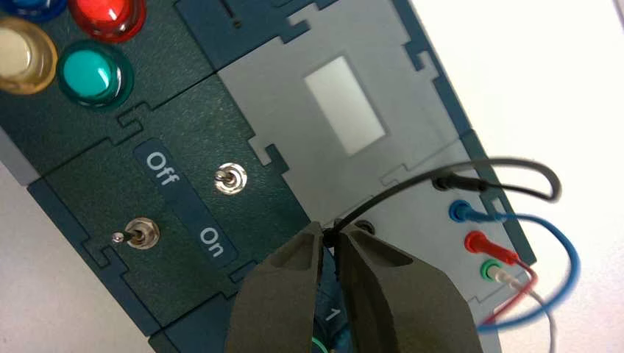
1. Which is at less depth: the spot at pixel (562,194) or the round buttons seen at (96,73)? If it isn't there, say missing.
The round buttons seen at (96,73).
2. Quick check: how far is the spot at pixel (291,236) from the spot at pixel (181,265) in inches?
2.4 inches.
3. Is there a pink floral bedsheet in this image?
No.
